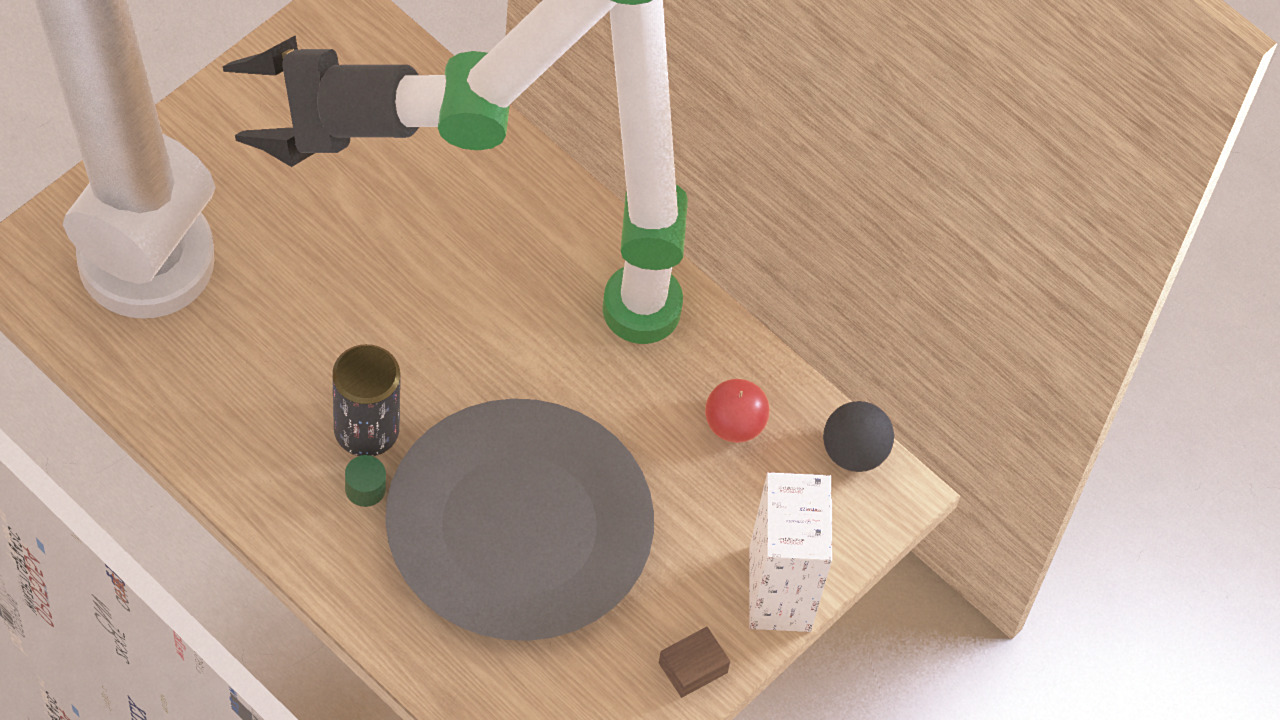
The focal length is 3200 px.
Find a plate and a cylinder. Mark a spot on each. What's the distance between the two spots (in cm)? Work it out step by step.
Plate: at (519, 519), depth ≈ 317.6 cm
Cylinder: at (365, 480), depth ≈ 315.2 cm
Offset across the image ≈ 15.6 cm
Depth offset = 317.6 - 315.2 = 2.4 cm
Distance = √(offset across the image² + depth offset²) = √(15.6² + 2.4²) = 15.8 cm
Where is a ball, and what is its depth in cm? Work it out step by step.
Pixel: (858, 436)
Opposite edges: (823, 436), (893, 436)
Size in pixels = 893 - 823 = 70 px
Real size ≈ 7.0 cm
Distance = focal length × real size / size in pixels = 3200 × 7.0 / 70 = 320.0 cm
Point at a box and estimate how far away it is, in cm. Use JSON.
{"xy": [790, 552], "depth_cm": 300.1}
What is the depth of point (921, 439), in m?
3.85
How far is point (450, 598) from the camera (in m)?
3.12
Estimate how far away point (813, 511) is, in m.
3.02
